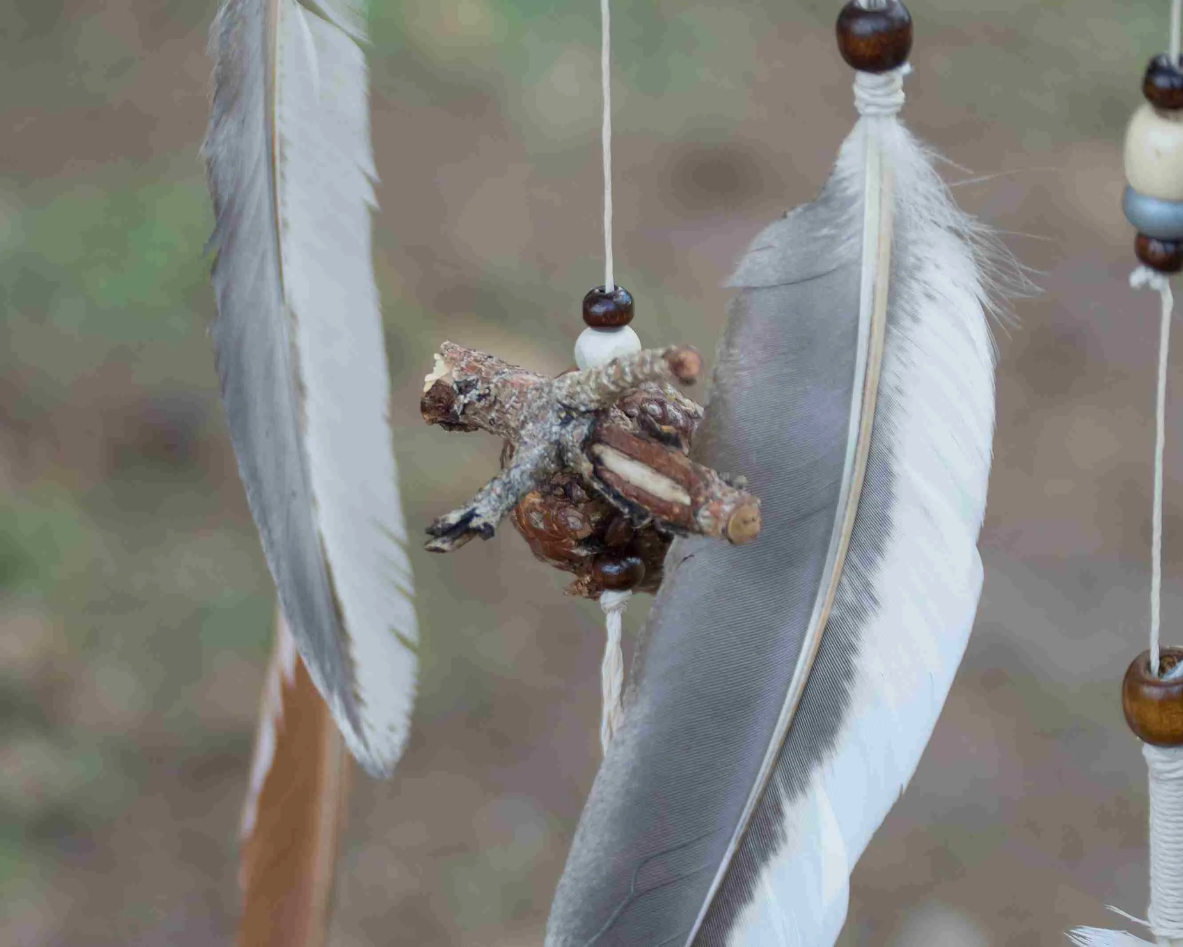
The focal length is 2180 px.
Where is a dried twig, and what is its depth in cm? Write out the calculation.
Position in the image: (579, 444)
Edge pixels: (420, 404), (758, 501)
Size in the image = √((758 - 420)² + (501 - 404)²) = 352 px
Physical size ≈ 5.0 cm
Depth = focal length × physical size / size in the image = 2180 × 5.0 / 352 = 31.0 cm
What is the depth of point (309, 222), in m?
0.35
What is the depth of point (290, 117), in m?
0.34
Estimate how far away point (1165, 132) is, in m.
0.28
